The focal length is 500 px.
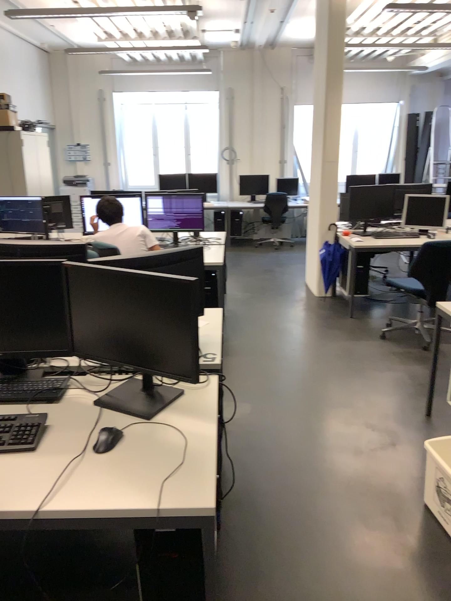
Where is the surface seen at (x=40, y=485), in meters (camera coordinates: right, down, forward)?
(-0.50, 0.52, 1.35)

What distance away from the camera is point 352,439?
2855 millimetres

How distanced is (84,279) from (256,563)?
51.6 inches

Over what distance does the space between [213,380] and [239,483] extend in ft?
2.43

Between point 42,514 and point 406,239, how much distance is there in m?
4.36

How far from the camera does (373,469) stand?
2574mm

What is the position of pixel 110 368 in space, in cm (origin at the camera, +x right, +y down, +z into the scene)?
(-46, 30, 200)

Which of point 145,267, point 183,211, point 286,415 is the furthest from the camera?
point 183,211

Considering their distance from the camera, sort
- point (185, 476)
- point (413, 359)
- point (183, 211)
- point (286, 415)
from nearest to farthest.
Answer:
point (185, 476)
point (286, 415)
point (413, 359)
point (183, 211)

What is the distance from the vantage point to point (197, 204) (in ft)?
15.7

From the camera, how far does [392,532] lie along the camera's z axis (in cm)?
216

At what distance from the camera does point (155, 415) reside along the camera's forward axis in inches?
67.5

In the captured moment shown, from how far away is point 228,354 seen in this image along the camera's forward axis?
4020mm

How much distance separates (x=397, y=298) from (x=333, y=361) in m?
1.28

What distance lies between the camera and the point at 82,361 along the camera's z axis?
2.05 meters

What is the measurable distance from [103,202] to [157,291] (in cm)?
295

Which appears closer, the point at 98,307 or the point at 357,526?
the point at 98,307

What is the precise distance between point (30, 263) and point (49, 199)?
3.12 m

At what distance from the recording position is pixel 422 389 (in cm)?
345

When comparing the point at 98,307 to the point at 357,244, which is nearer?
the point at 98,307

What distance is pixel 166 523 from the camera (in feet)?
5.09

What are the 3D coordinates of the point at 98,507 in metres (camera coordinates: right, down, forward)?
(-0.32, 0.55, 1.29)

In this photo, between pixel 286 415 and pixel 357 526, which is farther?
pixel 286 415
